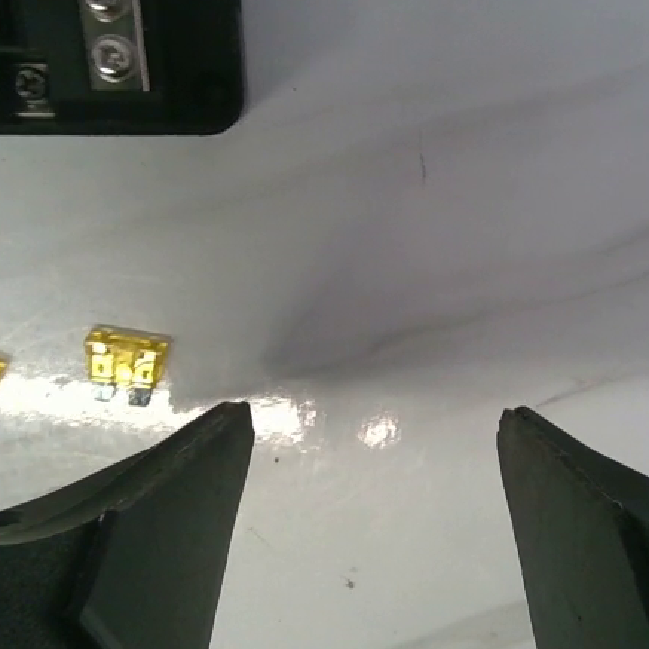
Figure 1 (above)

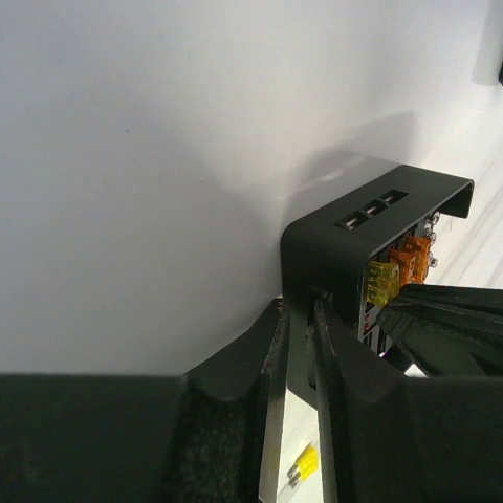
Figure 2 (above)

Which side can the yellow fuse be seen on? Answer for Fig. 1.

left

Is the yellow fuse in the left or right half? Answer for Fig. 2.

right

